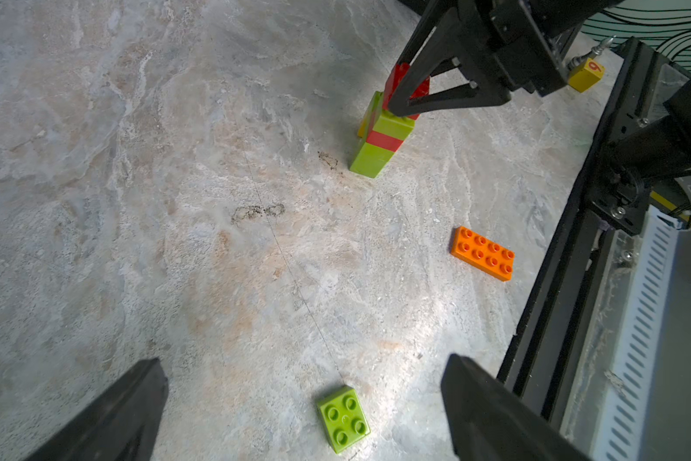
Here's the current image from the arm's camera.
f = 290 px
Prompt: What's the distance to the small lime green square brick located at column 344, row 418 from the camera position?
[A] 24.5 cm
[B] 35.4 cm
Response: [A]

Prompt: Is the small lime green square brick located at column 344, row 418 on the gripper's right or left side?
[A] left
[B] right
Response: [B]

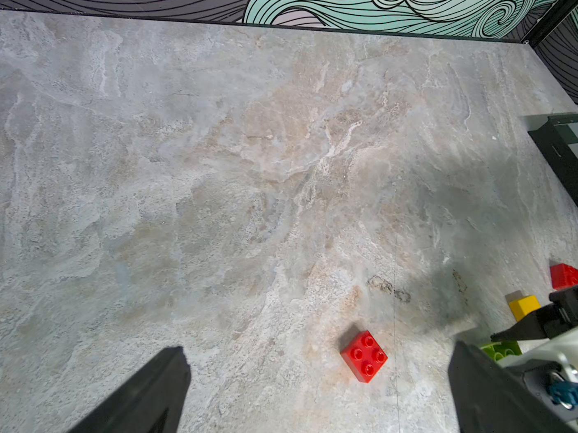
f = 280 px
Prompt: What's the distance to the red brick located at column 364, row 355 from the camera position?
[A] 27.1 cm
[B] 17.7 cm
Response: [A]

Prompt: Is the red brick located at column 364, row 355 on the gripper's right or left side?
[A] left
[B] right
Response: [B]

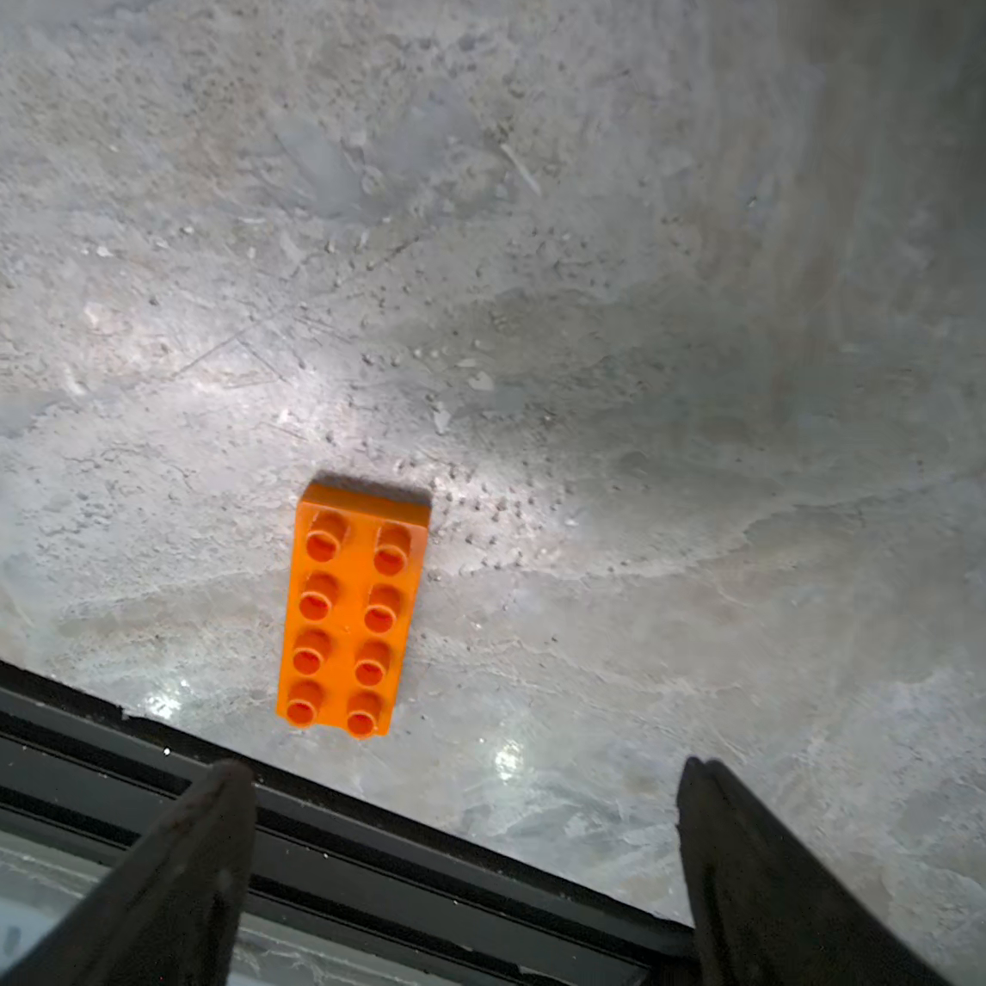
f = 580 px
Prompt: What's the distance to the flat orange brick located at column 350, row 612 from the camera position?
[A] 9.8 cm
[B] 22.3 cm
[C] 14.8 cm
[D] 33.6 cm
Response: [C]

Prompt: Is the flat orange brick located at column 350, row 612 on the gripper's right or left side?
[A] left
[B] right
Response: [A]

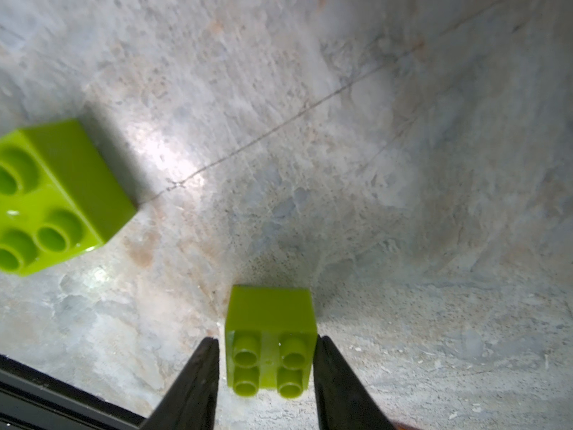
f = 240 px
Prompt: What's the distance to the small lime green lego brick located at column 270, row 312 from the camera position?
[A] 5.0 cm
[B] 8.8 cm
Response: [B]

